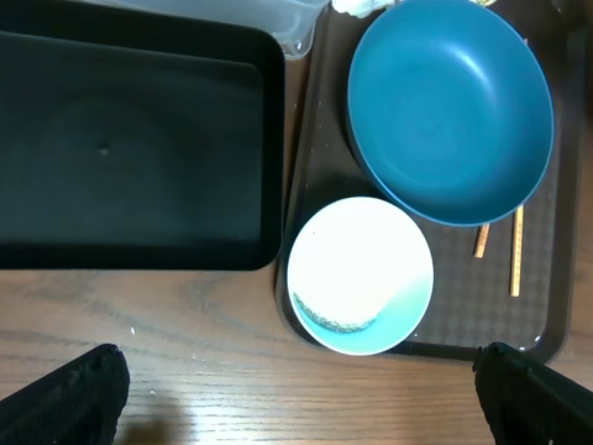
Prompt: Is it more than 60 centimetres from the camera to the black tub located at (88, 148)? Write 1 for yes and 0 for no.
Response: 0

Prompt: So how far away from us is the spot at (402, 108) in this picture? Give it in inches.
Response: 14.6 inches

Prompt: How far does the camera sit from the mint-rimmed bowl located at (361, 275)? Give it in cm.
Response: 34.2 centimetres

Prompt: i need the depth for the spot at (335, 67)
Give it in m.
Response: 0.361 metres

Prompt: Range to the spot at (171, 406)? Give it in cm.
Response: 30.7 centimetres

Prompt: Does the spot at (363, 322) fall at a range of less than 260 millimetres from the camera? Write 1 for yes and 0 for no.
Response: 0

